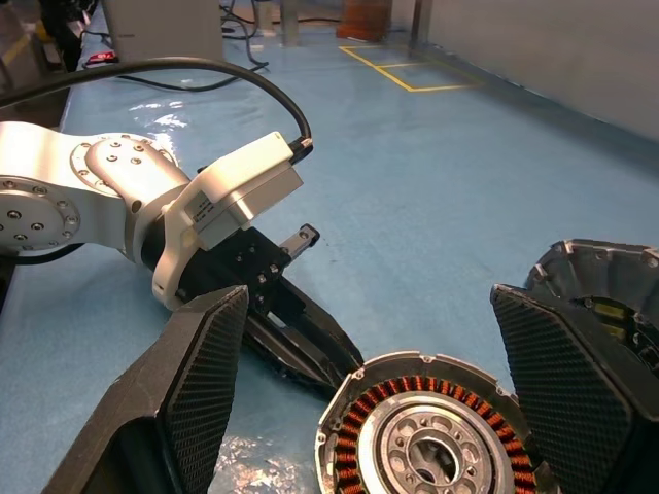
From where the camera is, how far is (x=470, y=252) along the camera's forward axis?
1.037 feet

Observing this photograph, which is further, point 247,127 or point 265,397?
point 247,127

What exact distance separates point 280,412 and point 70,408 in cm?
10.4

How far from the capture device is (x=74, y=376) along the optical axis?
0.21m

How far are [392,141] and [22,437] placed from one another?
426mm

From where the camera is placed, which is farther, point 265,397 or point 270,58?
point 270,58

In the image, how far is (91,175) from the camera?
0.21 metres

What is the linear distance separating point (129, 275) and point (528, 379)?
257 millimetres

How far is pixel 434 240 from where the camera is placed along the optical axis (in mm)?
326

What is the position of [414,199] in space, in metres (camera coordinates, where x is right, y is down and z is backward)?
(0.081, -0.046, -0.375)

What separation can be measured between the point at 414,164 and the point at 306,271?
0.21 metres

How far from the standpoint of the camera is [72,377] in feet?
0.69

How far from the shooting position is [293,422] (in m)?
0.20

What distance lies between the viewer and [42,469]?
0.578 ft

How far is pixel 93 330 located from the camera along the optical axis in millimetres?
235

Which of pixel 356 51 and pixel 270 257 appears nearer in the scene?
pixel 270 257

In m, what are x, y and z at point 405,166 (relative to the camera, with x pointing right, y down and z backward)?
(0.083, -0.087, -0.427)

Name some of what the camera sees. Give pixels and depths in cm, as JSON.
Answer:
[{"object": "housing", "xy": [431, 442], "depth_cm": 16.4}]
